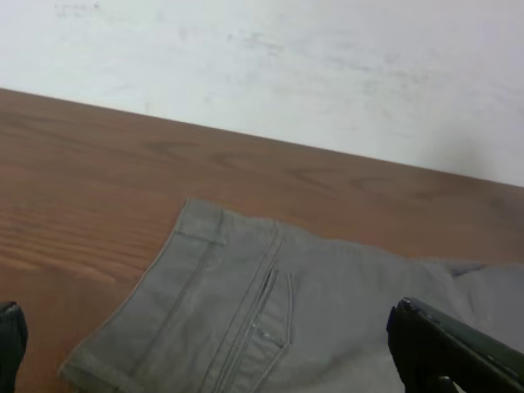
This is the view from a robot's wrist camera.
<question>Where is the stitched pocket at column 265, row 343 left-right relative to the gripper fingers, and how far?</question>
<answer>Right 4.4 centimetres.</answer>
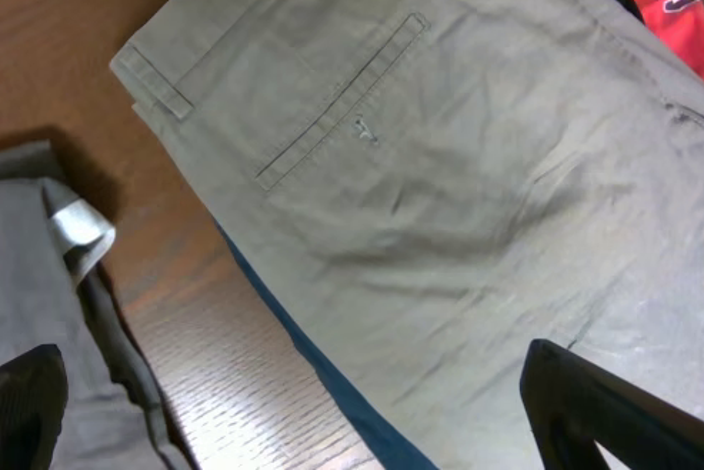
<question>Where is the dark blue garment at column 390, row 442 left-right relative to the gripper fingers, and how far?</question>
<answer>Right 6.6 centimetres.</answer>
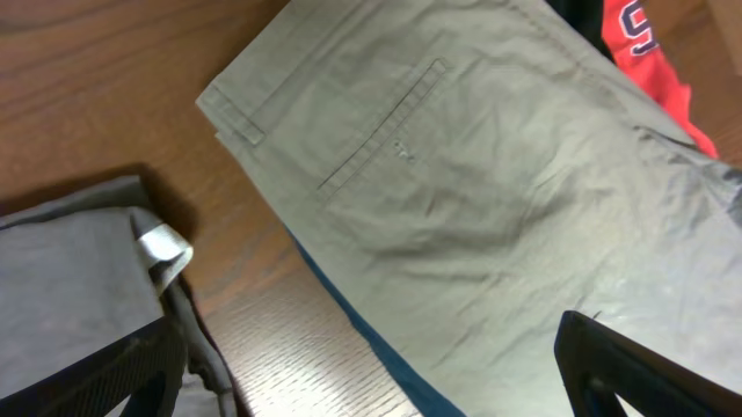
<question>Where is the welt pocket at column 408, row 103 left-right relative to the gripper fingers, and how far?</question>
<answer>Right 2.9 centimetres.</answer>
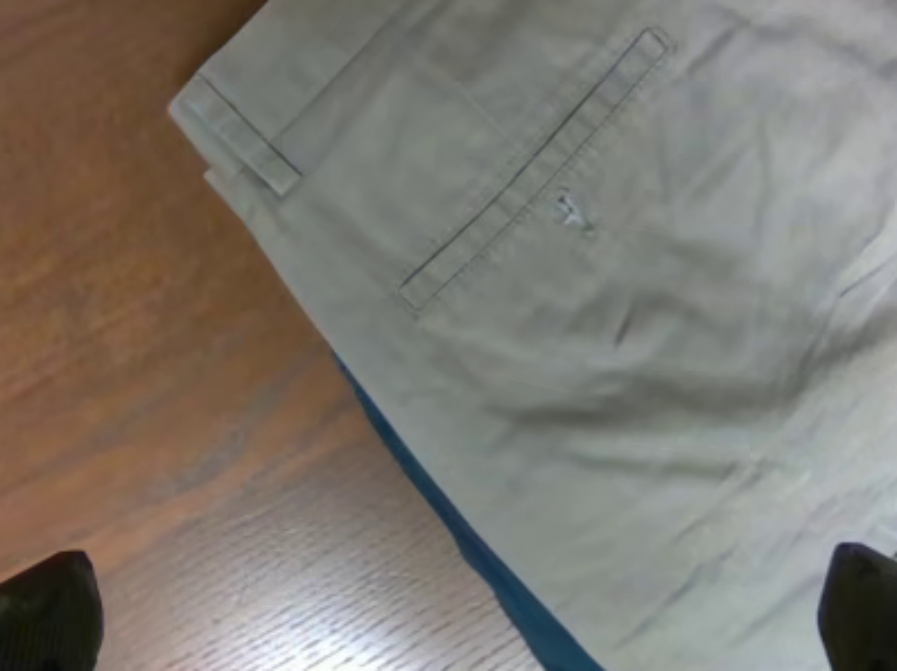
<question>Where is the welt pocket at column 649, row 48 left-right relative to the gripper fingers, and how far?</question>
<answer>Right 7.1 centimetres.</answer>
